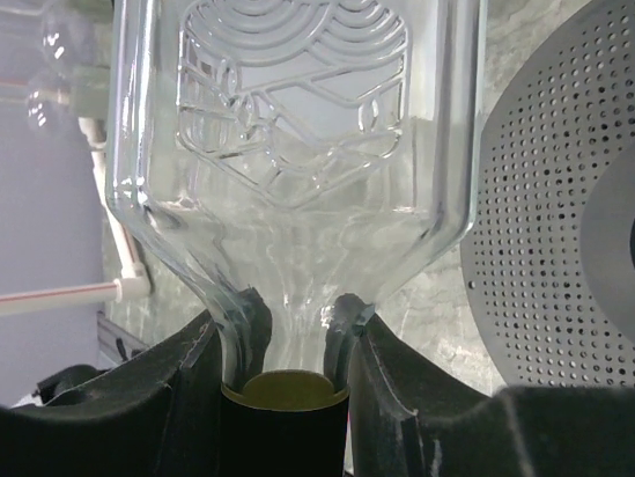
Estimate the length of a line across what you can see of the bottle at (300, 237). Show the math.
Physical size ≈ 5.7 cm
Opposite edges: (129, 229), (452, 245)
Size in pixels = sqrt((452 - 129)^2 + (245 - 229)^2) = 323 px
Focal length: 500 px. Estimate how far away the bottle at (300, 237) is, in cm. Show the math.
Distance from the camera = focal length * physical size / size in pixels = 500 * 5.7 / 323 = 8.8 cm
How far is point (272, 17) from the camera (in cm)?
7.9
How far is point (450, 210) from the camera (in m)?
0.09
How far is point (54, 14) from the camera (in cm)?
45.3
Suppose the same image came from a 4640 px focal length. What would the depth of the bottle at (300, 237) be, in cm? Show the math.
Distance from the camera = focal length * physical size / size in pixels = 4640 * 5.7 / 323 = 81.9 cm
